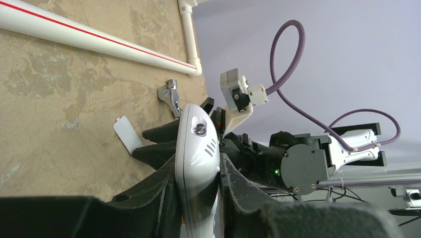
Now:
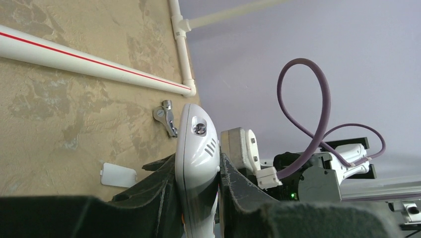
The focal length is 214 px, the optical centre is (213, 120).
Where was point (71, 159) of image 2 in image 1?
[74, 139]
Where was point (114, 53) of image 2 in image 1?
[117, 28]
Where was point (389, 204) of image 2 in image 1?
[392, 189]
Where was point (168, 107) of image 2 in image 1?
[173, 87]
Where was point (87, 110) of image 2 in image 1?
[89, 88]
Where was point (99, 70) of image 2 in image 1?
[101, 45]
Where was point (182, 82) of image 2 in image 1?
[187, 61]
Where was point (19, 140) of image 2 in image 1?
[18, 119]
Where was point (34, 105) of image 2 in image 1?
[32, 82]
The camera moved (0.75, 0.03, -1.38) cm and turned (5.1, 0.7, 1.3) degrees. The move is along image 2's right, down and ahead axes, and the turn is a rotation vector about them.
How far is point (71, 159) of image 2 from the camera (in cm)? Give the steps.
Match in image 1: (74, 139)
Lens distortion: small
Corrected for the turn = (74, 139) rotated by (-5.1, -0.7, -1.3) degrees = (69, 162)
Shift in y = 162 - 159 = 3 px, too small to triangulate
Depth by eye: about 22.7 cm
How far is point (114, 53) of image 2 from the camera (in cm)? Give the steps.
Match in image 1: (117, 28)
Lens distortion: small
Corrected for the turn = (117, 28) rotated by (-5.1, -0.7, -1.3) degrees = (115, 51)
Shift in y = 51 - 53 = -2 px, too small to triangulate
Depth by eye: about 33.3 cm
